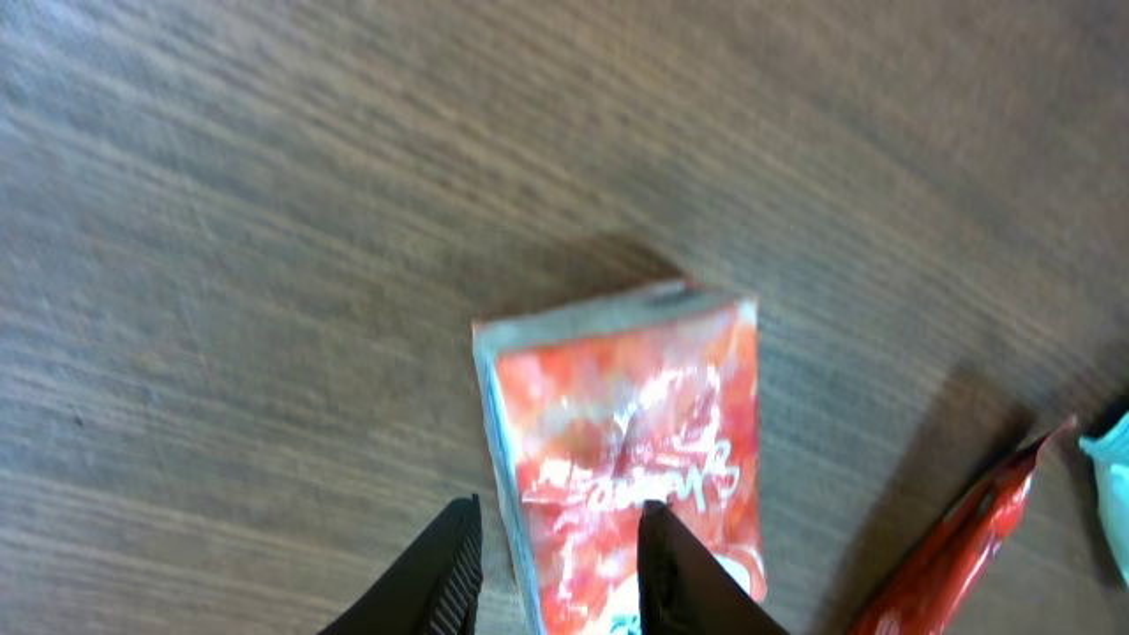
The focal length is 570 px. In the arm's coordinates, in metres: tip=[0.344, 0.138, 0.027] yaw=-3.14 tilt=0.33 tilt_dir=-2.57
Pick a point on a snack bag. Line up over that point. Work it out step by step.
Snack bag: at (618, 376)
Spot straight below the gripper: (544, 496)
Offset right in the image ≈ 0.014 m
Offset up in the image ≈ 0.021 m
Image right, in the arm's axes = (cos(yaw), sin(yaw)) = (cos(-3.14), sin(-3.14)) = (-1.000, -0.002)
Image up, in the arm's axes = (-sin(yaw), cos(yaw)) = (0.002, -1.000)
Move = offset right · image right + offset up · image up = 0.014 · (-1.000, -0.002) + 0.021 · (0.002, -1.000) = (-0.014, -0.021) m
Goal = tip + move = (0.344, 0.138) + (-0.014, -0.021) = (0.330, 0.117) m
Distance to move = √((-0.014)² + (-0.021)²) = 0.025 m
Lined up already (within 0.02 m)? 0.025 ≥ 0.02, so no
